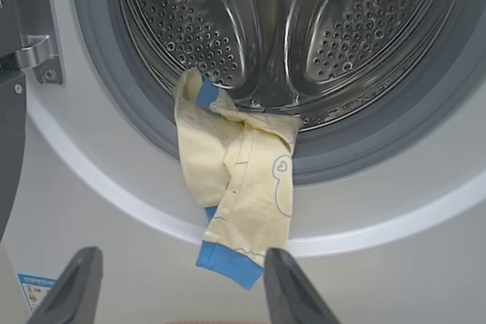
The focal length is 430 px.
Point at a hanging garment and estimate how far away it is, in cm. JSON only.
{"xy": [239, 174], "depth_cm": 38.5}
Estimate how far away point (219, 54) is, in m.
0.460
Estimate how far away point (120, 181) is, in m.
0.427
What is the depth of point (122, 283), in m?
0.505
